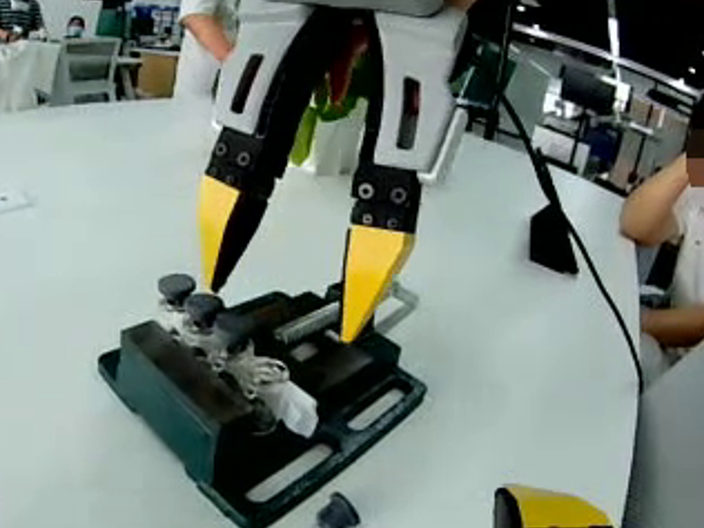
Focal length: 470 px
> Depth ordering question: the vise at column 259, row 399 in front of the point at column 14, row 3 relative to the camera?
yes
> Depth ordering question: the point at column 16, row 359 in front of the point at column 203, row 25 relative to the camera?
yes
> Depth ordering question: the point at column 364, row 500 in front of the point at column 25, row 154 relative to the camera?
yes
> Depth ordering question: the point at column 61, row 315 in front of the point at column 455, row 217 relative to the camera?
yes
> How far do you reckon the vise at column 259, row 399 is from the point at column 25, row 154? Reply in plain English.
61.1 cm
